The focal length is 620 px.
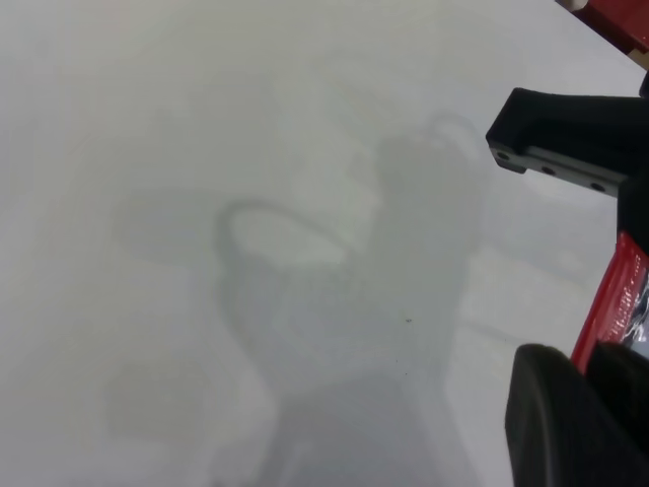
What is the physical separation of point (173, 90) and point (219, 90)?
2.5 centimetres

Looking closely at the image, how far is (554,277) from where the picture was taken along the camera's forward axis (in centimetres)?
37.3

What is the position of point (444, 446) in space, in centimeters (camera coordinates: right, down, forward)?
(5.1, 8.9, 28.4)

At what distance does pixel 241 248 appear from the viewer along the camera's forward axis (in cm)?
28.9

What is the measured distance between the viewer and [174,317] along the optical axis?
26.0 cm

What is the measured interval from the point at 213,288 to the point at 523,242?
7.78 inches

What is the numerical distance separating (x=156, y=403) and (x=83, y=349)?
35 mm

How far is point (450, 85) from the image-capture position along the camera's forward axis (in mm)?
426

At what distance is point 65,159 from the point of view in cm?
28.0

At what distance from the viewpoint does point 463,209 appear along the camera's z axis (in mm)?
367

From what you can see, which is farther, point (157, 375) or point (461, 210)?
point (461, 210)

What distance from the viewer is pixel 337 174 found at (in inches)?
13.31

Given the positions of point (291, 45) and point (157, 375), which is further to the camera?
point (291, 45)

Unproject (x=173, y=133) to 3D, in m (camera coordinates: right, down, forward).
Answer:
(-0.078, -0.058, 0.309)

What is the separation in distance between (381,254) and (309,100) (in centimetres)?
10.3

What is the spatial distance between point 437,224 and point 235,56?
5.86 inches

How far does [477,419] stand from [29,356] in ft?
0.652

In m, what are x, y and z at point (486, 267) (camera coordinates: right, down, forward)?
(0.087, 0.009, 0.351)

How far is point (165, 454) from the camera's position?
0.233 m

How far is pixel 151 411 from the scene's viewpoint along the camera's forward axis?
23.8cm
